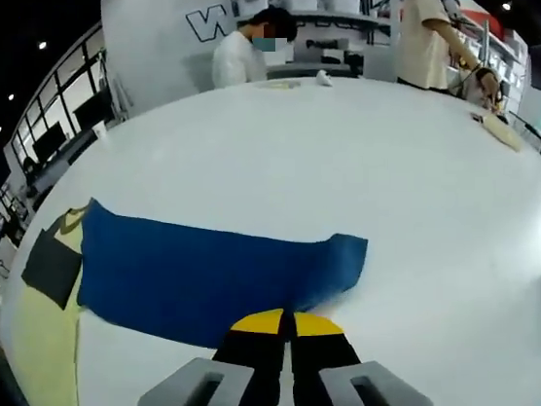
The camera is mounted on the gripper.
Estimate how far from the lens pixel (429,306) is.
Roughly 10.8 cm.
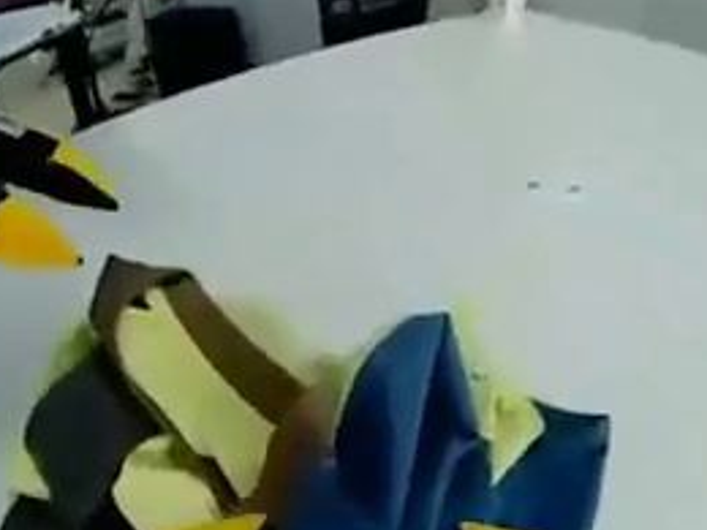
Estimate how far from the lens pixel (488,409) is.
Roughly 25.8 cm.
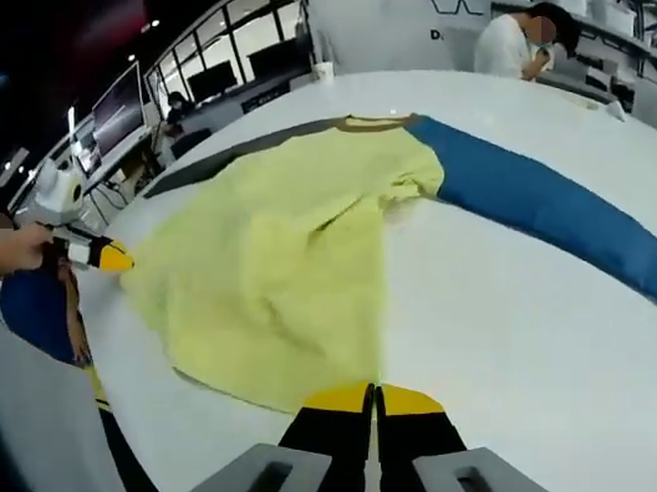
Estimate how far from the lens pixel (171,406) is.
Roughly 14.0 cm.
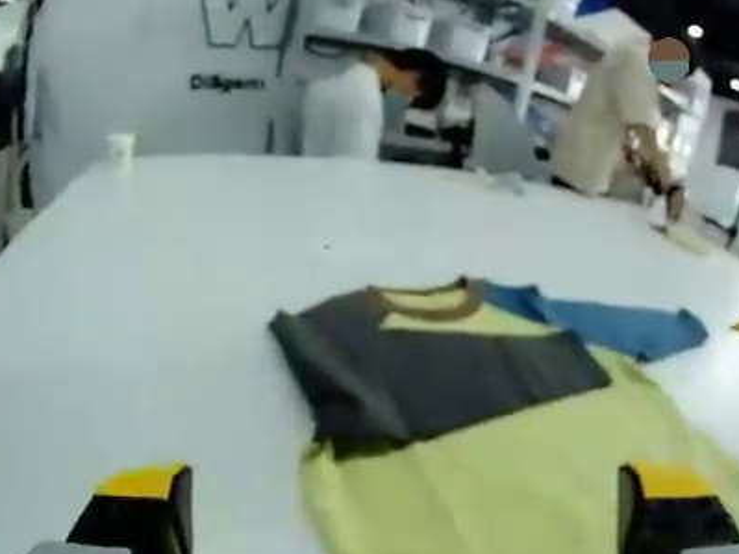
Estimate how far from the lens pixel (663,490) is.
Roughly 6.0 cm.
